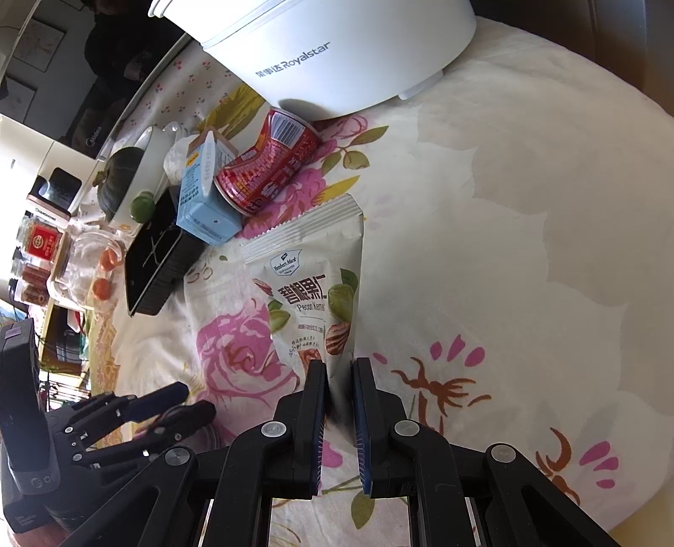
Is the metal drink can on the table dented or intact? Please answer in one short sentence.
The can is dented.
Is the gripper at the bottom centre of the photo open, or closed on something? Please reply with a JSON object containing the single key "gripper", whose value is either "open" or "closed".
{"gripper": "closed"}
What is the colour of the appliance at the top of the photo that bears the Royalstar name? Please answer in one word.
White
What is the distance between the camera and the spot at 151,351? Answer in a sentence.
In camera coordinates, the spot at 151,351 has a depth of 305 mm.
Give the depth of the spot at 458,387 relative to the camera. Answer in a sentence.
The distance from the camera to the spot at 458,387 is 129 mm.
